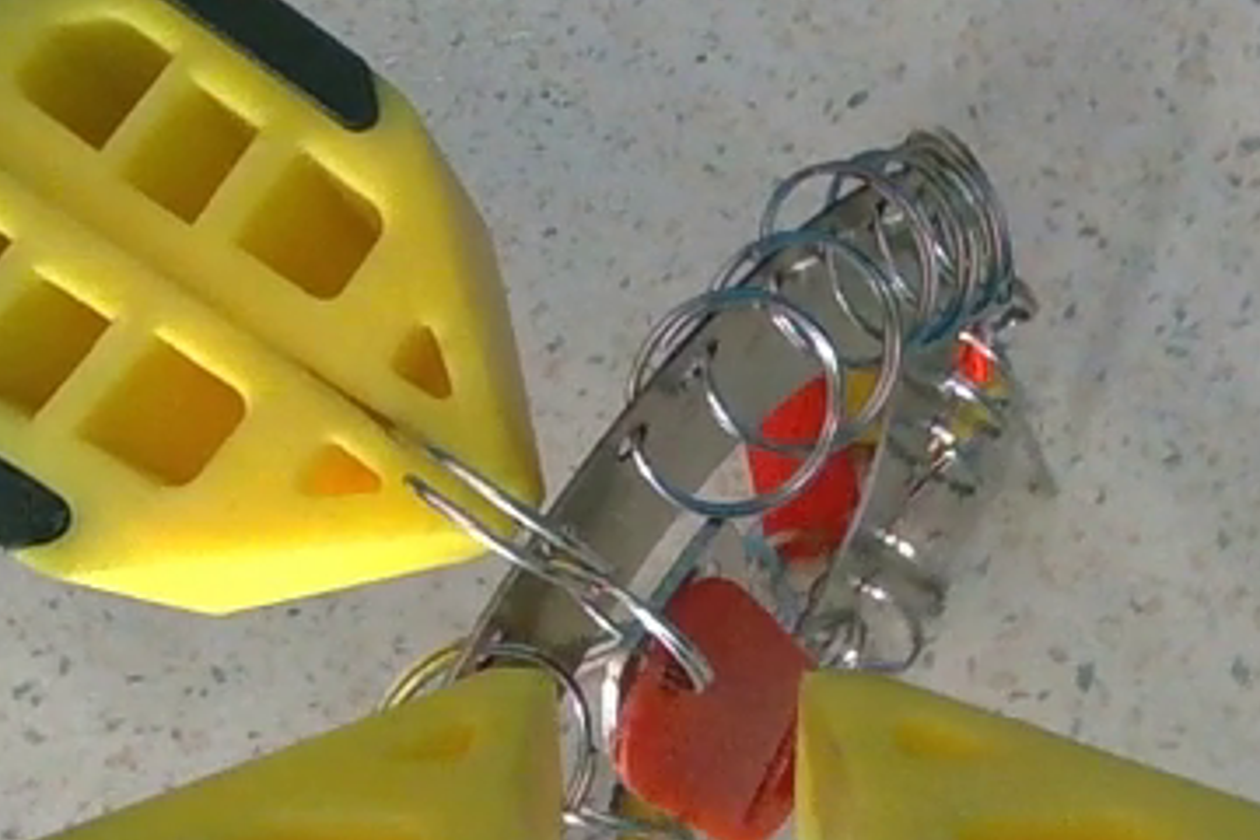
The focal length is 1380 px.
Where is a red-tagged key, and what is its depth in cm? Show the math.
Pixel: (701, 757)
Opposite edges: (669, 810), (776, 625)
Span in the image = sqrt((776 - 669)**2 + (810 - 625)**2) = 214 px
Real span ~ 2.0 cm
Distance from the camera = focal length * real span / span in the image = 1380 * 2.0 / 214 = 12.9 cm
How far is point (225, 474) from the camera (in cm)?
11.3
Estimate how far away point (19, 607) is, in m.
0.307
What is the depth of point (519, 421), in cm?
12.3
